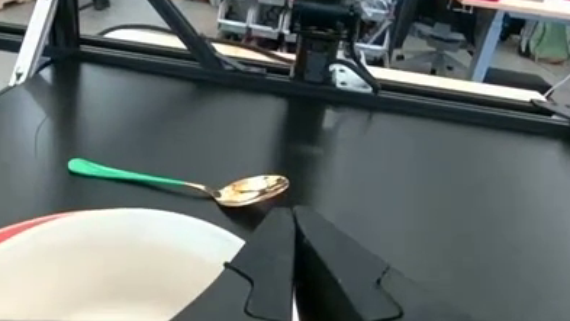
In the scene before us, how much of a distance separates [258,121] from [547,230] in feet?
1.03

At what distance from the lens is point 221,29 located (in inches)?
89.19

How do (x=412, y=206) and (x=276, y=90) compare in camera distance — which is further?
(x=276, y=90)

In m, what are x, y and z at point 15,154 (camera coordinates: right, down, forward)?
(-0.256, -0.005, 0.424)

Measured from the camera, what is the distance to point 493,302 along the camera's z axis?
36.9 cm

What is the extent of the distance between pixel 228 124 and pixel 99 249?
0.30 m

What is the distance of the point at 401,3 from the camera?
7.017 feet

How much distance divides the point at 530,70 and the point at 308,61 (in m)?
3.32

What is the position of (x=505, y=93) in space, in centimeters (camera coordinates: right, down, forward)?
(33.5, -10.3, 74.8)

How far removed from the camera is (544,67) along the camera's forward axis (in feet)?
11.79

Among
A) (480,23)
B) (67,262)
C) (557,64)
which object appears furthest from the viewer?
(557,64)

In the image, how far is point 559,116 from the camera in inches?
26.66

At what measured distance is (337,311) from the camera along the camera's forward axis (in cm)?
7.1

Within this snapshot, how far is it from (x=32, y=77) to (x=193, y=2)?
3060mm

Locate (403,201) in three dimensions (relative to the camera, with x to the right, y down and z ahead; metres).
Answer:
(0.114, 0.039, 0.469)

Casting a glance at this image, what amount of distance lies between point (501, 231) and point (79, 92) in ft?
1.59

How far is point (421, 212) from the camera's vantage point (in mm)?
456

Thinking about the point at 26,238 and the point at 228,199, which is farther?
the point at 228,199

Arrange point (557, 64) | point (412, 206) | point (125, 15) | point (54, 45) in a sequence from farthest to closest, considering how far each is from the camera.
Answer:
point (557, 64)
point (125, 15)
point (54, 45)
point (412, 206)

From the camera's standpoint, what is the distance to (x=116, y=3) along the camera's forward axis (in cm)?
328.2

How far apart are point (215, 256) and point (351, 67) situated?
17.55 inches

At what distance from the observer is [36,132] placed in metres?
0.46

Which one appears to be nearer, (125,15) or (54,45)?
(54,45)
